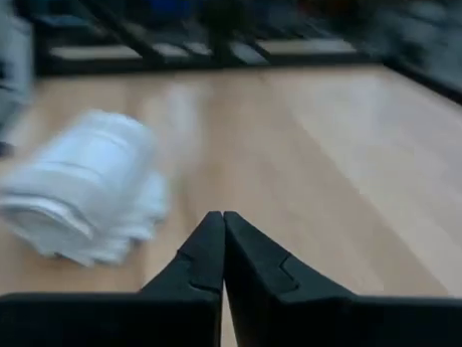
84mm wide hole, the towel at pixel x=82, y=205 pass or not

no

